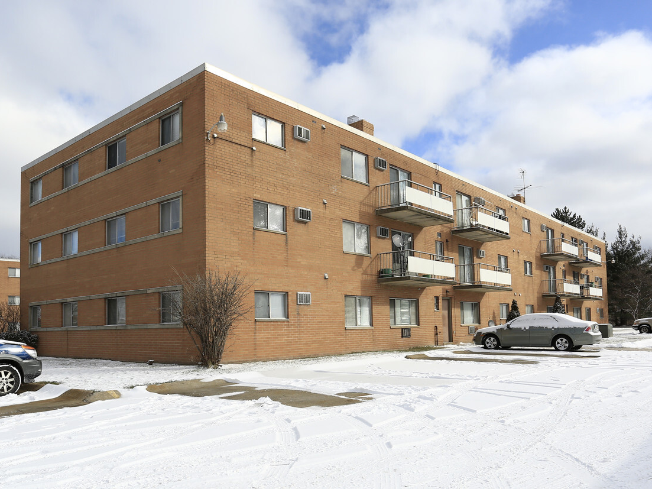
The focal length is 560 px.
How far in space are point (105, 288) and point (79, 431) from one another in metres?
14.5

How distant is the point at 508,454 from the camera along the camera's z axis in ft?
18.8

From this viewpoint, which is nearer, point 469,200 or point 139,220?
point 139,220

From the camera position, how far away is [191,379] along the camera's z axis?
41.8ft

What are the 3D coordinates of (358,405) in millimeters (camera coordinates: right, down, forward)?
(510, 2520, 8770)

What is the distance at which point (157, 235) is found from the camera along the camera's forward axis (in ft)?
60.9

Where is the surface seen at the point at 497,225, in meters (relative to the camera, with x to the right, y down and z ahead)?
(9.43, -1.04, 30.84)

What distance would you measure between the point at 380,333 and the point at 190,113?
11716mm

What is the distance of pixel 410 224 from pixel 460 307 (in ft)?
21.5

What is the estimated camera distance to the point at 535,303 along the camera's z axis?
39.1 meters

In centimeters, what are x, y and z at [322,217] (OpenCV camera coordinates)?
(-13, -100, 2097)

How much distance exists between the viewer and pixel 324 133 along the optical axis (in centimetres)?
2166

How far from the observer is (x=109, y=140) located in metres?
21.4

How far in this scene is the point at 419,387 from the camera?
10.9 metres

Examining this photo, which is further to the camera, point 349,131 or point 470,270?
point 470,270

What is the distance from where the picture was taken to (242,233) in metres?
17.8

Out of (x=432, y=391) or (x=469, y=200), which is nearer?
(x=432, y=391)

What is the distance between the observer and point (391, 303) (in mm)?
24461

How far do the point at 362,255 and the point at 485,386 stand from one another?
12022 mm

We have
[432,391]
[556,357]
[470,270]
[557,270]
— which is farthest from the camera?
[557,270]

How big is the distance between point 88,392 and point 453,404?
22.7 ft

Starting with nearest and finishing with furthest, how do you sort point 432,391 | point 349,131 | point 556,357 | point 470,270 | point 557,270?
point 432,391, point 556,357, point 349,131, point 470,270, point 557,270

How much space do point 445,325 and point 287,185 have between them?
514 inches
